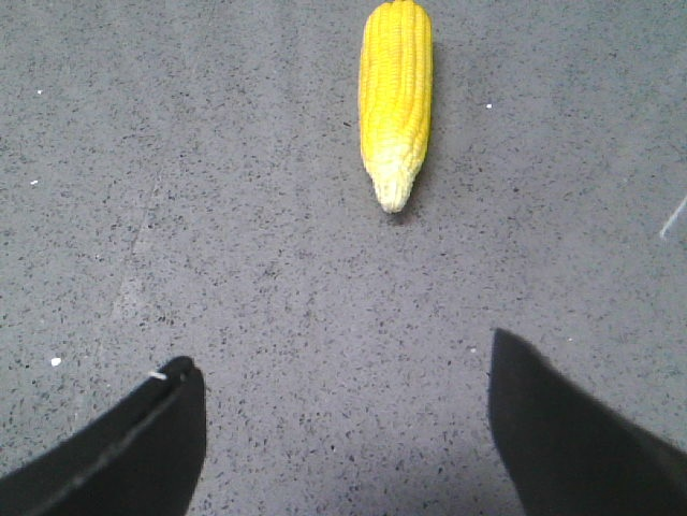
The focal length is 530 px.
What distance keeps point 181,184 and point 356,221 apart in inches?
4.64

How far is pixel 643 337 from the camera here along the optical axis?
0.944ft

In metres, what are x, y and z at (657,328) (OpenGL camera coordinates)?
(0.173, -0.045, -0.291)

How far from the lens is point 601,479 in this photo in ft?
0.237

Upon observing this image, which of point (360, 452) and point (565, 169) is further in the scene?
point (565, 169)

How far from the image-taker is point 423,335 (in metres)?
0.288

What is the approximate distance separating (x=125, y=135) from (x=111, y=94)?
4.8 cm

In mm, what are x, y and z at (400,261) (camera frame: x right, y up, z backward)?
(36, -10, -315)

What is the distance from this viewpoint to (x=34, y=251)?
0.317 meters

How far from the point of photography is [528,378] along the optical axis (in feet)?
0.317

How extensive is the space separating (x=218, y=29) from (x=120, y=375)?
29.7 cm

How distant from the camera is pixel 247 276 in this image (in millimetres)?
308

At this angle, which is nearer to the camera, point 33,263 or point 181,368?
point 181,368

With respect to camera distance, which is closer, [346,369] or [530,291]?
[346,369]

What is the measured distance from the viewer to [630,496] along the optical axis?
65 millimetres

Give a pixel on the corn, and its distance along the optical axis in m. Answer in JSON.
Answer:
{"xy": [396, 97], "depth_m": 0.332}

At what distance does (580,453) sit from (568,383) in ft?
0.060

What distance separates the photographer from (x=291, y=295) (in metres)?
0.302
